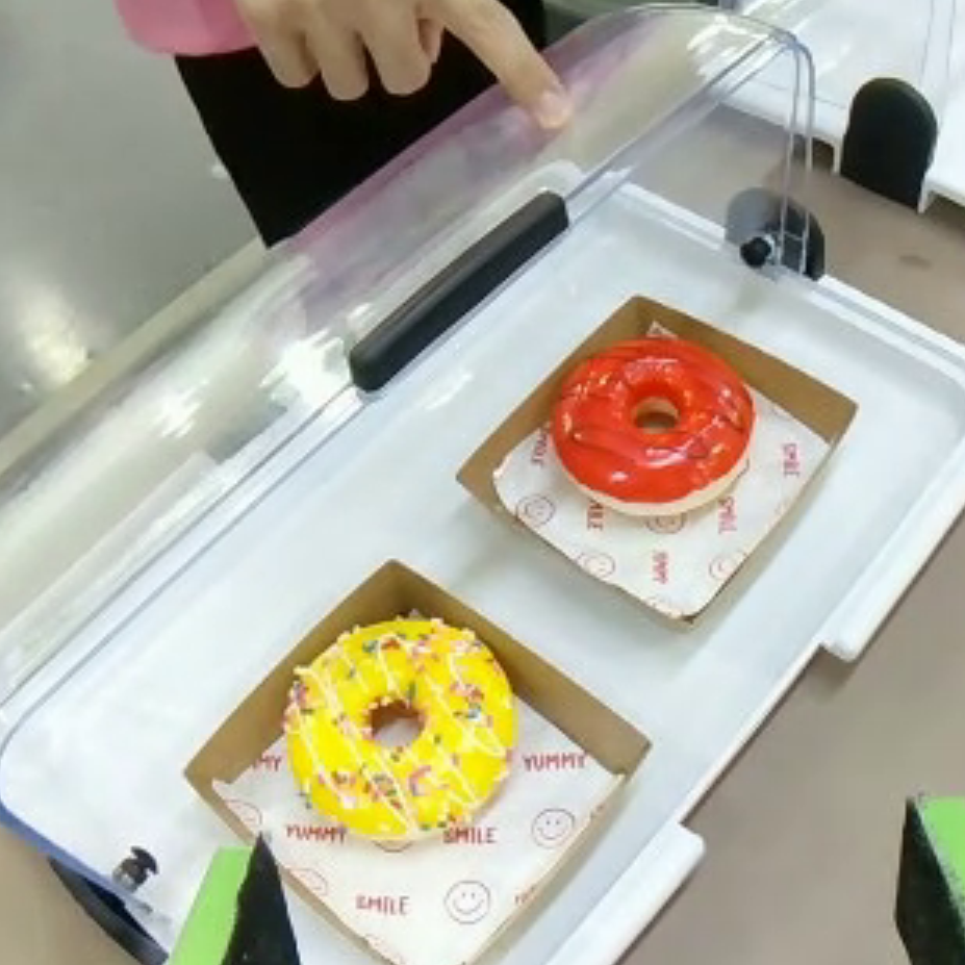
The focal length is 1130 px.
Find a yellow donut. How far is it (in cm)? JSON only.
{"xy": [426, 669], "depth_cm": 44.5}
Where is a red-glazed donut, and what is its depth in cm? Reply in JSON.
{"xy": [648, 423], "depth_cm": 52.6}
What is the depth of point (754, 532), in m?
0.51
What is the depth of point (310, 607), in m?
0.50
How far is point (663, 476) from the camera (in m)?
0.49
